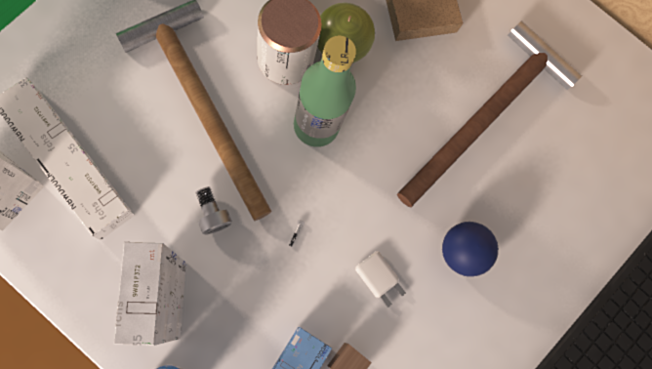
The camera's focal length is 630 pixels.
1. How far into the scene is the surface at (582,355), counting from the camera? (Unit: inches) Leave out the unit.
30.3
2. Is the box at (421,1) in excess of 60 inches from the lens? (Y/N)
N.
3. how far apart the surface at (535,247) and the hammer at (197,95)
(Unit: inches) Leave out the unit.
18.5
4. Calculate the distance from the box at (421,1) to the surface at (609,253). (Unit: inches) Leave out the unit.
16.2
